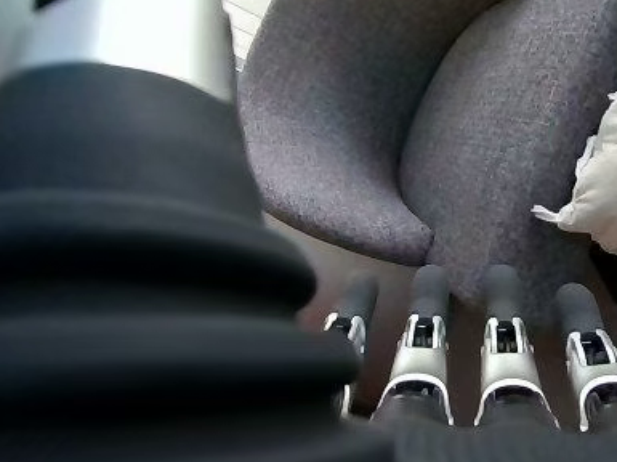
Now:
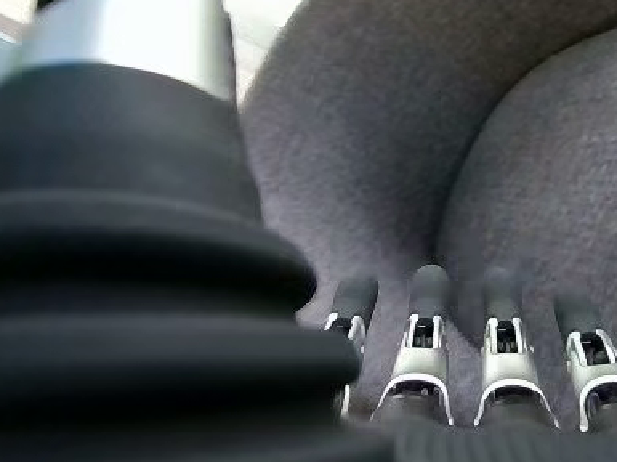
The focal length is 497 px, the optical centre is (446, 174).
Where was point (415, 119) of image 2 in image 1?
[384, 61]
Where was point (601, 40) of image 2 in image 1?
[510, 2]
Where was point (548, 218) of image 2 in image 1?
[461, 129]
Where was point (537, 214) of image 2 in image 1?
[456, 127]
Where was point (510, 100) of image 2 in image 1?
[455, 46]
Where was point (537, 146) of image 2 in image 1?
[464, 81]
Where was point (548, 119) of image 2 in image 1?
[473, 61]
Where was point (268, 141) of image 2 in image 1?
[271, 77]
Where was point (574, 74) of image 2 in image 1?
[491, 27]
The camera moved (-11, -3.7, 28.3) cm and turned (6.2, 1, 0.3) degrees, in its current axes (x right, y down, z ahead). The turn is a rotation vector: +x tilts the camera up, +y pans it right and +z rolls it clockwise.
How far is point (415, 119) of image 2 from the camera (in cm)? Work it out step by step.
In image 1: (384, 61)
Lens distortion: small
Without the rotation = (384, 61) rotated by (-6.2, -1, -0.3) degrees = (376, 117)
Shift in x = 376 - 415 = -39 px
Pixels from centre = 376 - 446 = -70 px
Depth = (focal length * move right - pixels from centre * move ahead) / shift = (497 * (-11) - (-70) * 28.3) / (-39) = (-5467 - (-1981)) / (-39) = -3486 / (-39) = 89.4 cm
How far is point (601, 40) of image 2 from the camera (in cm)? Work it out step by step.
In image 1: (510, 2)
Lens distortion: small
Without the rotation = (510, 2) rotated by (-6.2, -1, -0.3) degrees = (499, 60)
Shift in x = 499 - 601 = -102 px
Pixels from centre = 499 - 446 = 53 px
Depth = (focal length * move right - pixels from centre * move ahead) / shift = (497 * (-11) - 53 * 28.3) / (-102) = (-5467 - 1499.9) / (-102) = -6966.9 / (-102) = 68.3 cm
